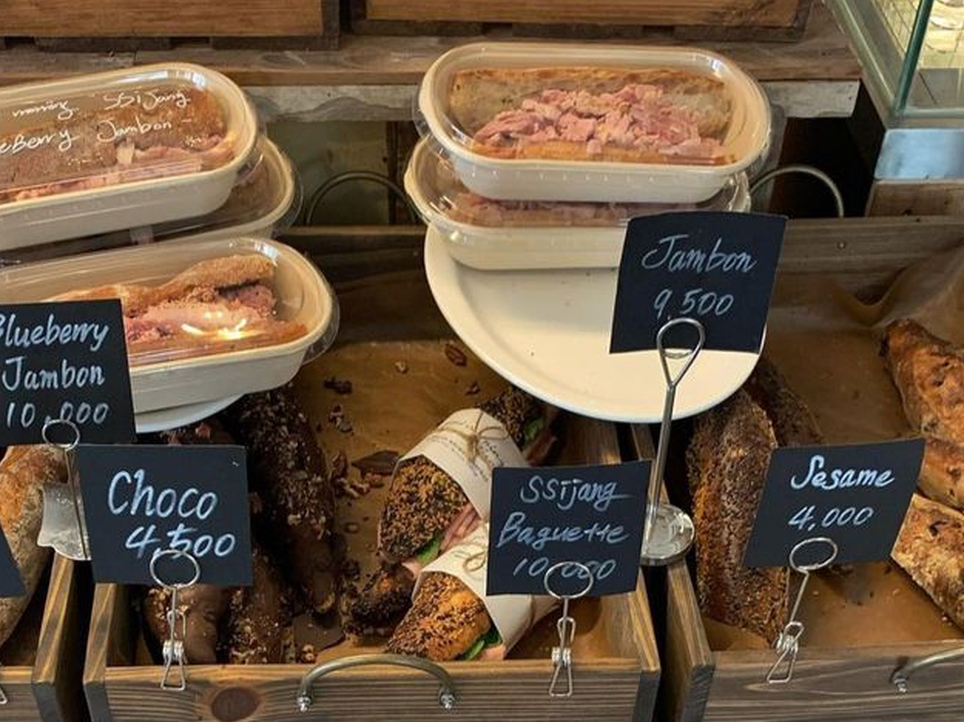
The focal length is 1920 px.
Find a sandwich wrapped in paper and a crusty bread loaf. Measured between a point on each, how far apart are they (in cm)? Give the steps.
Sandwich wrapped in paper: pixel (446, 494), depth ≈ 115.8 cm
Crusty bread loaf: pixel (23, 546), depth ≈ 110.9 cm
Difference across the image ≈ 24.7 cm
Depth difference = 115.8 - 110.9 = 4.9 cm
Total distance = sqrt(difference across the image^2 + depth difference^2) = sqrt(24.7^2 + 4.9^2) = 25.2 cm
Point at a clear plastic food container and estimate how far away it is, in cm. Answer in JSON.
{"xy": [182, 315], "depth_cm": 112.6}
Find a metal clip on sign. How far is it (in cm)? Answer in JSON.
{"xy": [657, 512], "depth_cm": 112.2}
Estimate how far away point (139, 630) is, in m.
1.116
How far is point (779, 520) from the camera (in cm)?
100.8
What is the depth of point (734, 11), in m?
1.213
